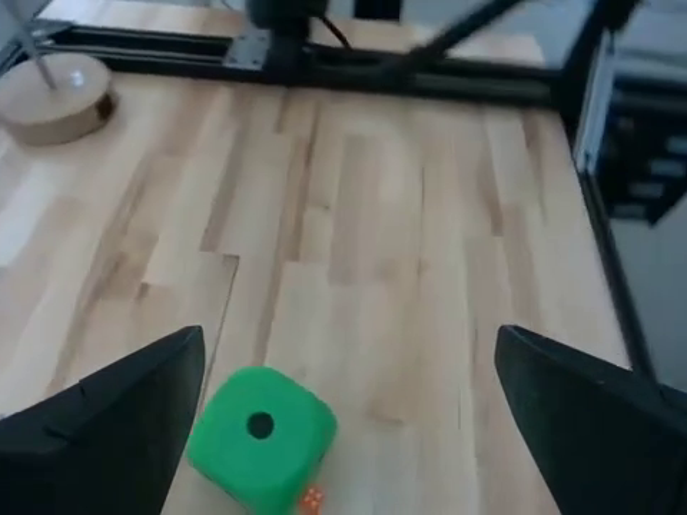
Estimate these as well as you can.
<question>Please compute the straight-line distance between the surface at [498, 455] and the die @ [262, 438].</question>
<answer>19.4 centimetres</answer>
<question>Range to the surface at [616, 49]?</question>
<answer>55.3 centimetres</answer>
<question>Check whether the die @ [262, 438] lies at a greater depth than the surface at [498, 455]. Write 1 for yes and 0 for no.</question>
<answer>0</answer>
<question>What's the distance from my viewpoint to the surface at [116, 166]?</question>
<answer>51.3 centimetres</answer>
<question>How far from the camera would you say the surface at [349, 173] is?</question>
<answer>53.2 centimetres</answer>
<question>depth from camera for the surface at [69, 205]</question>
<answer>47.7 centimetres</answer>
